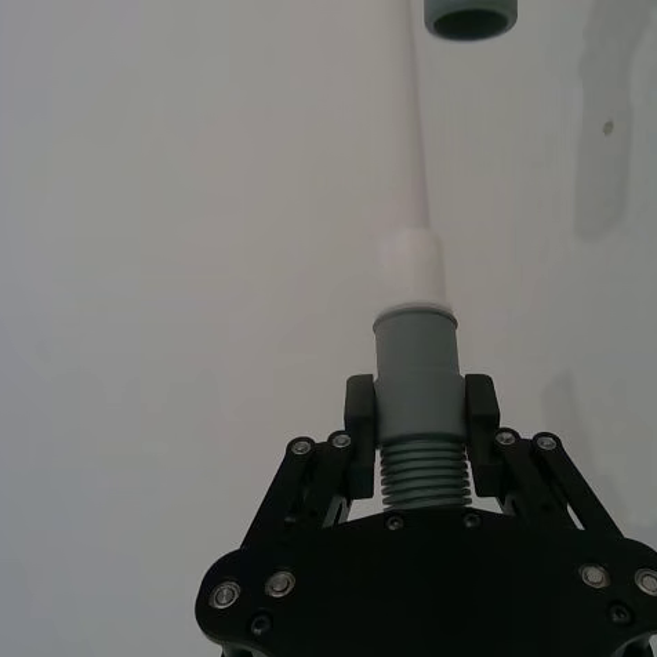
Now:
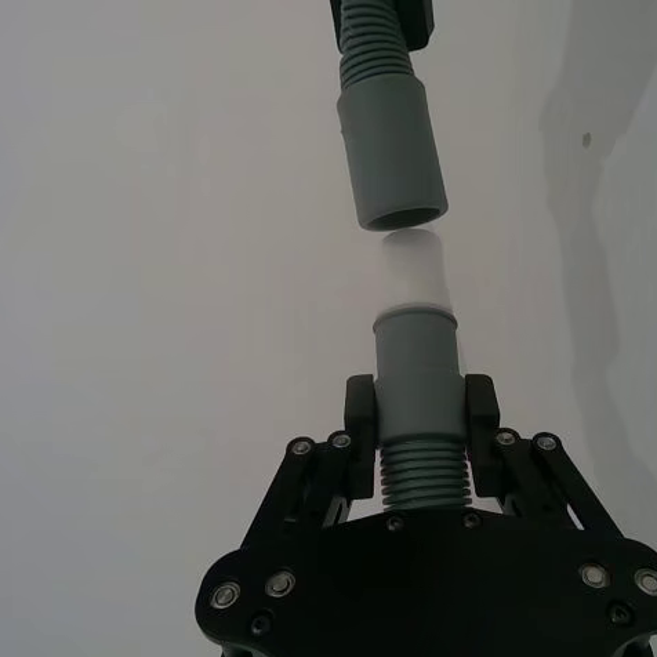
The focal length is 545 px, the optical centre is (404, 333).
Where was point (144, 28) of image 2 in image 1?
out of view
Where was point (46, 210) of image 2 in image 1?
[15, 41]
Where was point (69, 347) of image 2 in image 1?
[16, 200]
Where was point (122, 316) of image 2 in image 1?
[84, 183]
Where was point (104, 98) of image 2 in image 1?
out of view
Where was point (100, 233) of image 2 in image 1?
[75, 86]
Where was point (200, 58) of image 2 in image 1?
out of view
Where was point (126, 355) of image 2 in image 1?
[80, 225]
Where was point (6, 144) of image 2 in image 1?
out of view
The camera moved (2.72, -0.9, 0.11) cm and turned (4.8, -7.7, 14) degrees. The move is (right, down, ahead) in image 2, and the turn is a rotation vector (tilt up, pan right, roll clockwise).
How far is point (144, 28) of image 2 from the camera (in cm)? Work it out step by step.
Match in image 1: out of view, so can't triangulate
Depth by eye ~ 45.4 cm
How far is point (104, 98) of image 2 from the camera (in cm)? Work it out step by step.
Match in image 1: out of view, so can't triangulate
Depth by eye ~ 44.4 cm
